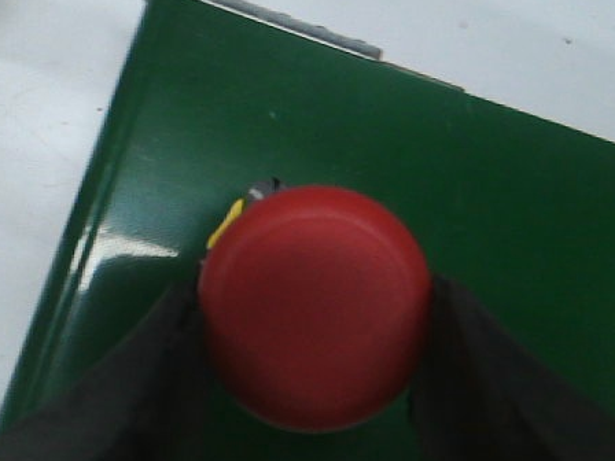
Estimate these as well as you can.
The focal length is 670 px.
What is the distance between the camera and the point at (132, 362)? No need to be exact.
4 inches or so.
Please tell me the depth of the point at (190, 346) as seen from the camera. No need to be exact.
The point at (190, 346) sits about 4 inches away.
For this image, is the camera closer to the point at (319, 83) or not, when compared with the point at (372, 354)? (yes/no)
No.
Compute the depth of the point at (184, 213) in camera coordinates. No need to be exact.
About 8 inches from the camera.
